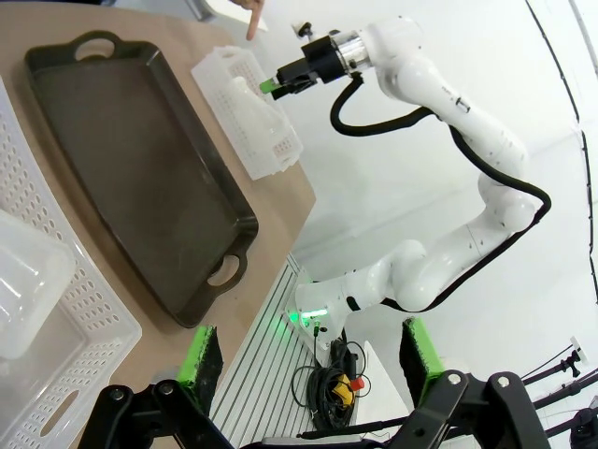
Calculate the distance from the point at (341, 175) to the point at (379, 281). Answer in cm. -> 77.1
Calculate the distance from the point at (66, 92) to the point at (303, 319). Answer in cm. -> 87.8
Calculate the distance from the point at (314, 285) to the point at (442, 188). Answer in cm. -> 87.6
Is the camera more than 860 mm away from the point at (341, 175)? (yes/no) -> yes
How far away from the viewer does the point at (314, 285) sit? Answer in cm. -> 108.5
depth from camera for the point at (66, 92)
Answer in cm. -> 32.7
